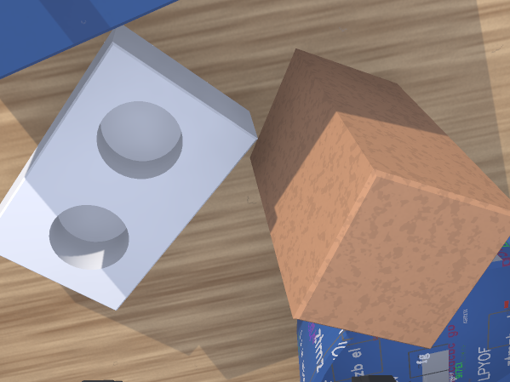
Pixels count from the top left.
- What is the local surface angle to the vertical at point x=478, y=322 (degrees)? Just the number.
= 90
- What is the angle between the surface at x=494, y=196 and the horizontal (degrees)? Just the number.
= 90
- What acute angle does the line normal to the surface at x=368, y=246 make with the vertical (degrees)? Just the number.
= 0
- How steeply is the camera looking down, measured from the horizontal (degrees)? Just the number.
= 59
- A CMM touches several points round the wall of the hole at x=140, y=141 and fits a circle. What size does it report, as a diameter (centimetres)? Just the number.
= 2.2
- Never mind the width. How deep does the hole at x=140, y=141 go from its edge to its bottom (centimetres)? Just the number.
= 1.0
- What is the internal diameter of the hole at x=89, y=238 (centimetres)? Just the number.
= 2.2
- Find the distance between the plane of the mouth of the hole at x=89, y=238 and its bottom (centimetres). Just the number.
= 1.4
